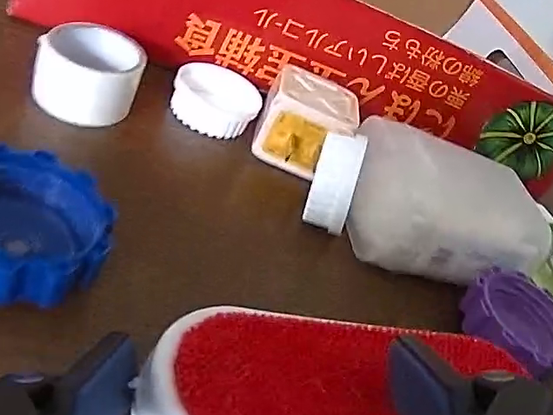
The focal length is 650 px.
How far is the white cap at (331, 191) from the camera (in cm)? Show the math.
True span ≈ 3.6 cm
Edges: (321, 226), (348, 135)
Span in pixels = sqrt((348 - 321)^2 + (226 - 135)^2) = 95 px
Depth = focal length * true span / span in pixels = 650 * 3.6 / 95 = 24.6 cm
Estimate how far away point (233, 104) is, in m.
0.29
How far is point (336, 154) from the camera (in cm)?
24.5
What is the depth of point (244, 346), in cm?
14.7
